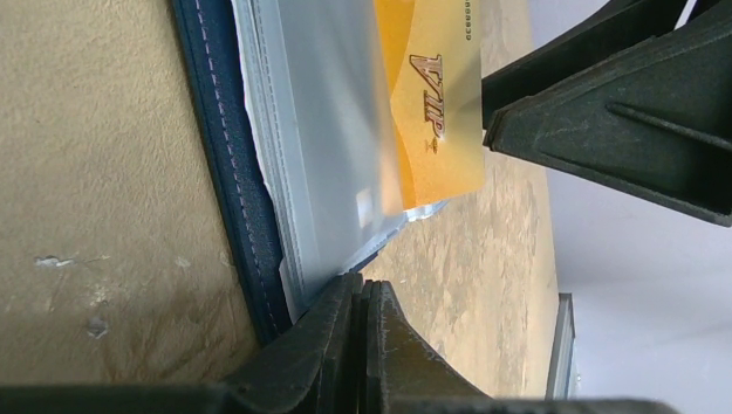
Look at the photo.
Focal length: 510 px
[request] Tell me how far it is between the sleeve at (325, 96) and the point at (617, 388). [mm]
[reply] Roughly 770mm.
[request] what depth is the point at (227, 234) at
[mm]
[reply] Roughly 115mm.
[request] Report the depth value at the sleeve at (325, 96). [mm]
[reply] Roughly 132mm.
